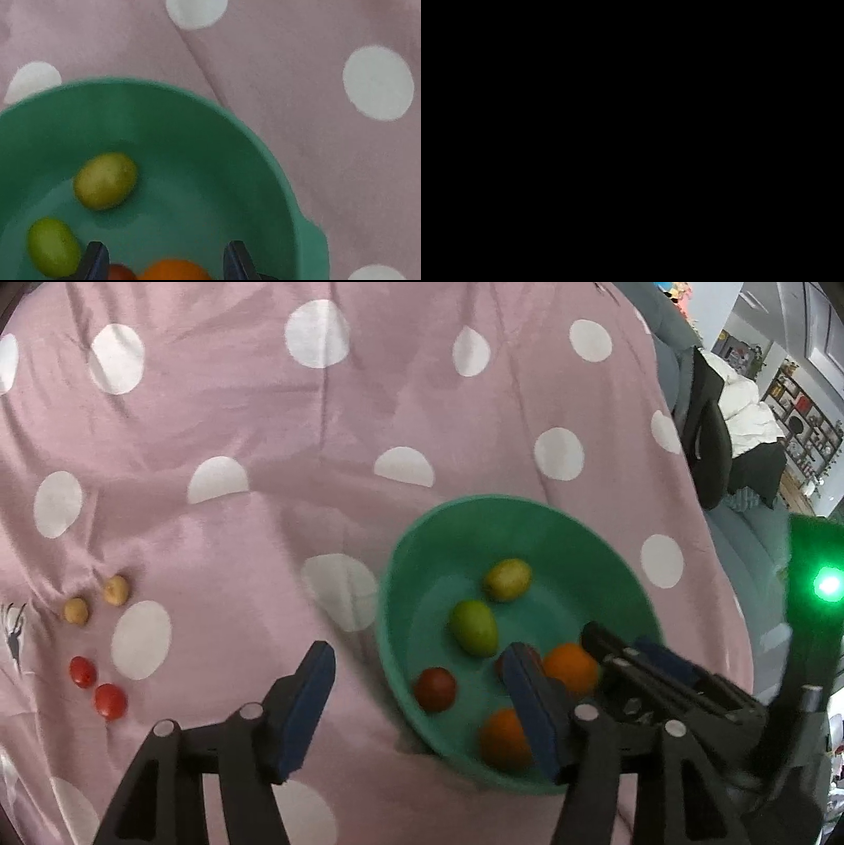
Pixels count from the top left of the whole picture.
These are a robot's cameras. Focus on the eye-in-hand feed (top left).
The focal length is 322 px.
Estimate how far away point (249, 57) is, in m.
0.278
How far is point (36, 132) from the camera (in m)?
0.201
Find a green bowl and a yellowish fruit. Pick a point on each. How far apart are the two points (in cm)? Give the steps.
Green bowl: pixel (118, 84), depth ≈ 18.8 cm
Yellowish fruit: pixel (105, 181), depth ≈ 20.4 cm
Offset across the image ≈ 6.0 cm
Depth offset = 20.4 - 18.8 = 1.6 cm
Total distance = √(offset across the image² + depth offset²) = √(6.0² + 1.6²) = 6.2 cm
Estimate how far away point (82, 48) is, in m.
0.325
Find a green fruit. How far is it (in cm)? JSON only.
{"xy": [54, 246], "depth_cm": 18.1}
